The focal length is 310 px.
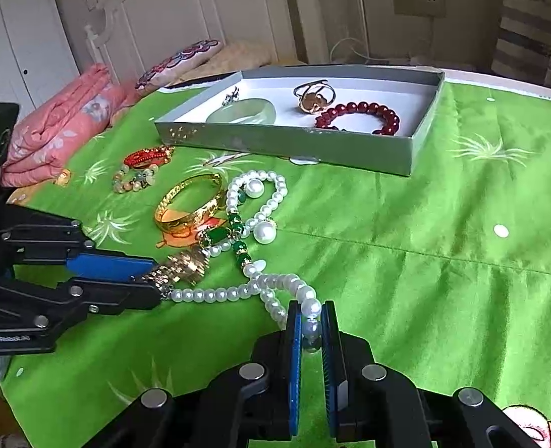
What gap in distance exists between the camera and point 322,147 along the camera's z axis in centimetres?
23.0

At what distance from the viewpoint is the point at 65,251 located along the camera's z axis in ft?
0.546

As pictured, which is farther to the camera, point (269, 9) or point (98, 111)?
point (98, 111)

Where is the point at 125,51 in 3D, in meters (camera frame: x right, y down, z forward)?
(-0.894, -0.997, 1.458)

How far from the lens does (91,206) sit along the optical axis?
300mm

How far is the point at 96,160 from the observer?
0.401m

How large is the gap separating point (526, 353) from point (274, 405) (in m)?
0.115

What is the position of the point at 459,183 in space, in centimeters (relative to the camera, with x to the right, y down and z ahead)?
(12.5, -2.9, 18.6)

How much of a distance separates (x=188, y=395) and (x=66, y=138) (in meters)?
1.241

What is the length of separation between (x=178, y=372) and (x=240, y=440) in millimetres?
94

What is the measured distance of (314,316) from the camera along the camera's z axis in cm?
11.6

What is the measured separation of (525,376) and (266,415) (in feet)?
0.367

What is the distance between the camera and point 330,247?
0.175 metres

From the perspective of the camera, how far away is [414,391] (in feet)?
0.213

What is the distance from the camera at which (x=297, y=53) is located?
3.509 ft

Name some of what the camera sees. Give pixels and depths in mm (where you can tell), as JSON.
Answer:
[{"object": "pearl necklace", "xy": [225, 293]}, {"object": "tray", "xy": [285, 142], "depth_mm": 248}, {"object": "folded pink quilt", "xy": [63, 124], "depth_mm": 965}]

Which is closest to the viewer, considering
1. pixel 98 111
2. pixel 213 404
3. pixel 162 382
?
pixel 213 404

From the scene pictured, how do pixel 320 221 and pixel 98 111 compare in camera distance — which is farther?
pixel 98 111
